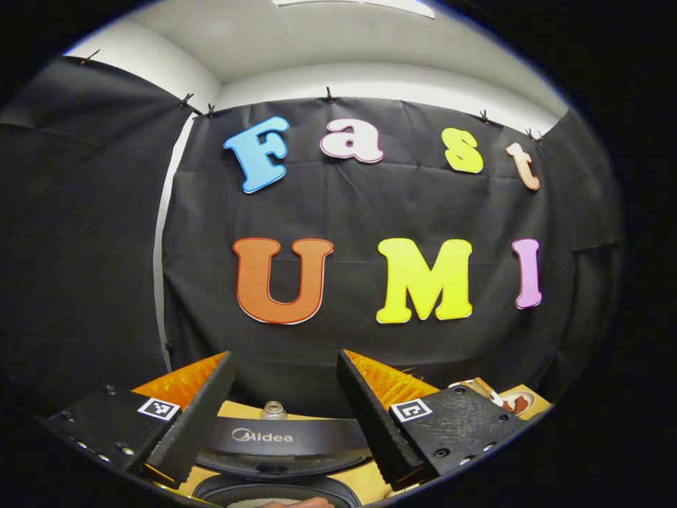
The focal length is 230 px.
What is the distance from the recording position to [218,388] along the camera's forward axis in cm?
9.1

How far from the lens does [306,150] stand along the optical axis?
67.8 centimetres

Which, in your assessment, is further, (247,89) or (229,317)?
(247,89)

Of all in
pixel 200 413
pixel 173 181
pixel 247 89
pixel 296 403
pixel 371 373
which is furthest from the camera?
pixel 247 89

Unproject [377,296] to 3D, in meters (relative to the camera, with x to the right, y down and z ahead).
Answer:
(0.113, 0.134, 0.619)

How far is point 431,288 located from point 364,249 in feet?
0.787

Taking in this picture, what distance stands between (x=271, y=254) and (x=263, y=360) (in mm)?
363

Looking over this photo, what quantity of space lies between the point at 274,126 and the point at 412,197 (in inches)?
22.27

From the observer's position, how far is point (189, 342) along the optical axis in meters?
0.564

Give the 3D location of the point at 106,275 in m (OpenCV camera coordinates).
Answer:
(-0.652, 0.070, 0.383)

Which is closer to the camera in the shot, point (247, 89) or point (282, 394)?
point (282, 394)

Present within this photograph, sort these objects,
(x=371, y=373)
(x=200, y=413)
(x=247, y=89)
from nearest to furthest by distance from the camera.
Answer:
(x=200, y=413), (x=371, y=373), (x=247, y=89)

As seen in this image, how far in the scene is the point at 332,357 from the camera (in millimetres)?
586

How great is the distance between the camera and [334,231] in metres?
0.646

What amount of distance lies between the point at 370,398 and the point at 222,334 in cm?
64.1

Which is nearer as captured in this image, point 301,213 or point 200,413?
point 200,413

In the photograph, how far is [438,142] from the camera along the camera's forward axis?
67.8cm

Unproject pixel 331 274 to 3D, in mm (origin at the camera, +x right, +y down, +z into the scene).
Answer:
(-20, 65, 623)

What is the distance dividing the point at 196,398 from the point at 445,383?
788mm

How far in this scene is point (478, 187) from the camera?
652 mm

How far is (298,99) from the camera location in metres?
0.706

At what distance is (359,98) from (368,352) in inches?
40.66

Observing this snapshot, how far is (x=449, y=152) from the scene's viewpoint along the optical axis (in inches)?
26.48
